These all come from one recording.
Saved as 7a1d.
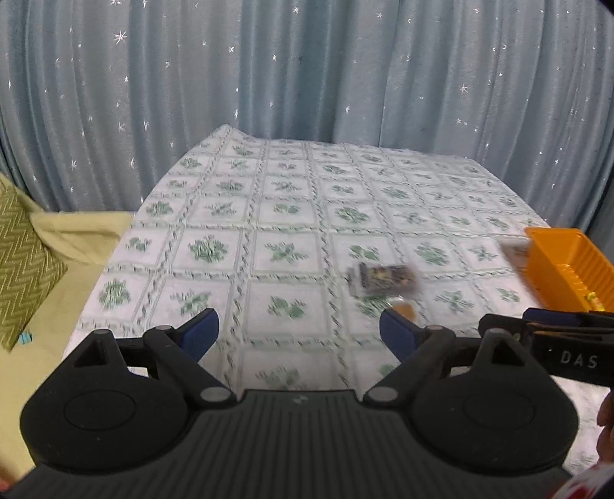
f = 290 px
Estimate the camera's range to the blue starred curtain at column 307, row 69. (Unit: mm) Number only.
669

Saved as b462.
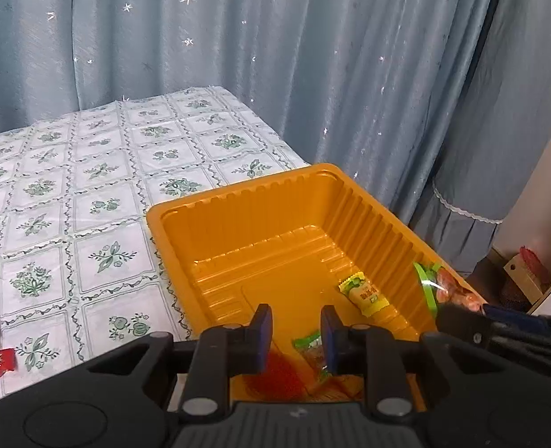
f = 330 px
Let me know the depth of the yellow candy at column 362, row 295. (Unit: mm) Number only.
303

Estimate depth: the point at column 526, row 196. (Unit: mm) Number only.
1164

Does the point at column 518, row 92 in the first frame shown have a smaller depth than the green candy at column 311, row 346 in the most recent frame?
No

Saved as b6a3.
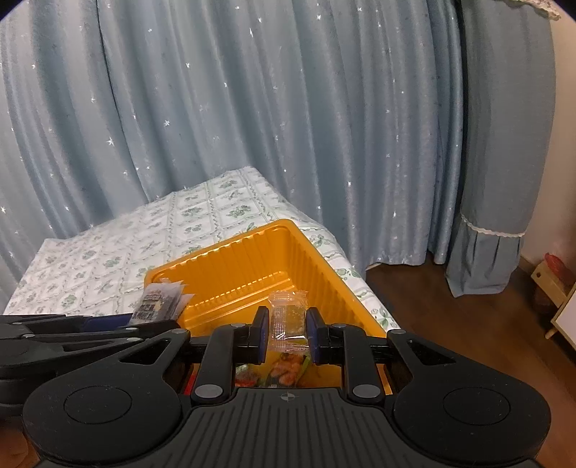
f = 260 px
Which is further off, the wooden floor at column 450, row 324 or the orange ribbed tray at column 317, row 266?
wooden floor

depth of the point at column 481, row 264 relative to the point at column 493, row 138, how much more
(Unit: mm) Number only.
310

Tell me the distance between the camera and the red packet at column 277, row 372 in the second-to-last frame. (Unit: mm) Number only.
247

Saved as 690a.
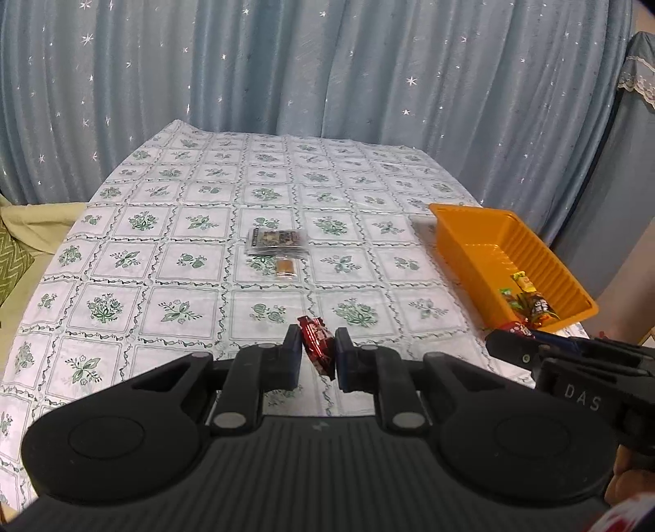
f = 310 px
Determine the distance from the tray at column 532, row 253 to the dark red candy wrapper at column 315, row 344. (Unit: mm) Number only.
495

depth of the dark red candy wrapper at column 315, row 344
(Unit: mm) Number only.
137

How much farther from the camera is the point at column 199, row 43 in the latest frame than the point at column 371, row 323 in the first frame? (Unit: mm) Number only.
349

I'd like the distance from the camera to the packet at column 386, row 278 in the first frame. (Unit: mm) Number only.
308

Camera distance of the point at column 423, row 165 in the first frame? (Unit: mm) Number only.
645

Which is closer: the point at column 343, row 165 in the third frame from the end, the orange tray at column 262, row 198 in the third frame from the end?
orange tray at column 262, row 198 in the third frame from the end

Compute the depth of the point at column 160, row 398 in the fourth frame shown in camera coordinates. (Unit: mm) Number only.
64

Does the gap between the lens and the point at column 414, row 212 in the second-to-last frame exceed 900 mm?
Yes

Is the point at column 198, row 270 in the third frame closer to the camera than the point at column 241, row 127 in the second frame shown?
Yes

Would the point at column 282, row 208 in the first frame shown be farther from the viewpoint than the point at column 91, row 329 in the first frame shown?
Yes

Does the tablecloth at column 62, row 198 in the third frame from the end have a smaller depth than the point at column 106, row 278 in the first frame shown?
No

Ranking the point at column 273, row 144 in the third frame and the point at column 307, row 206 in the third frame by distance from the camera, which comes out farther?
point at column 307, row 206 in the third frame

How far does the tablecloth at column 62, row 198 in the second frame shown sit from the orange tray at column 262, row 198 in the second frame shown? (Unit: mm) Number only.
274

